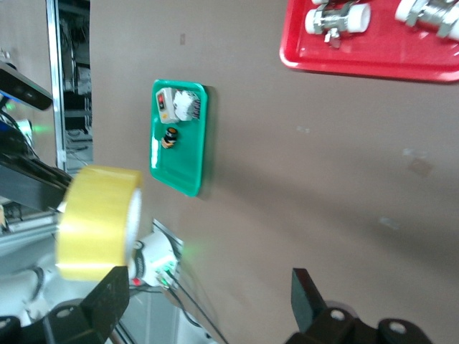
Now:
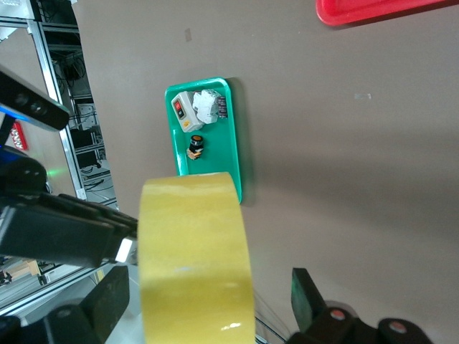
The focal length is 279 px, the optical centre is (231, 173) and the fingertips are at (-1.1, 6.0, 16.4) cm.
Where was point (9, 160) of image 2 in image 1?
[2, 130]
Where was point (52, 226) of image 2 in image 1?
[22, 179]
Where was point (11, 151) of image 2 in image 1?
[4, 122]
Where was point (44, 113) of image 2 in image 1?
[34, 99]
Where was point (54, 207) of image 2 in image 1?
[26, 168]
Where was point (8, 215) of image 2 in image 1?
out of view
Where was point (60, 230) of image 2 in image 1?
[26, 183]
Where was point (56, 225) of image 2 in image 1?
[24, 180]
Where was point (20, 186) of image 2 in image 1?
[5, 147]
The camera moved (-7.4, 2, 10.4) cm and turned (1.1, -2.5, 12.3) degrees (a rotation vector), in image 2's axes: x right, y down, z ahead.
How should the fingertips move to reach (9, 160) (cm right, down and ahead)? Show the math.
Same point in image 1: (2, 130)
Lens distortion: small
Corrected for the turn = (2, 130) rotated by (-1.1, 2.5, -12.3) degrees = (19, 183)
Disparity in y = 183 − 160 = 23 px
Pixels from centre = 183 − 173 = 10 px
Depth = (focal length × move down − pixels from centre × move ahead) / disparity = (279 × 2 − 10 × 10.4) / 23 = (558 − 104) / 23 = 454 / 23 = 19.7 cm
Right of the camera ≈ -15.9 cm
Down from the camera ≈ -0.9 cm
From the fingertips = (right, down, depth) − fingertips = (-15.9, -0.9, 19.7) − (-1.1, 6.0, 16.4) = (-14.8, -6.9, 3.3) cm
Between the fingers? no
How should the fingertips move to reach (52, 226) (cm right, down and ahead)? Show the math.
Same point in image 1: (22, 179)
Lens distortion: small
Corrected for the turn = (22, 179) rotated by (-1.1, 2.5, -12.3) degrees = (46, 226)
Disparity in x = 46 − 52 = -6 px, too small to triangulate
Depth ≈ 16.2 cm
Right of the camera ≈ -10.5 cm
Down from the camera ≈ 3.2 cm
From the fingertips = (right, down, depth) − fingertips = (-10.5, 3.2, 16.2) − (-1.1, 6.0, 16.4) = (-9.4, -2.8, -0.2) cm
Between the fingers? no
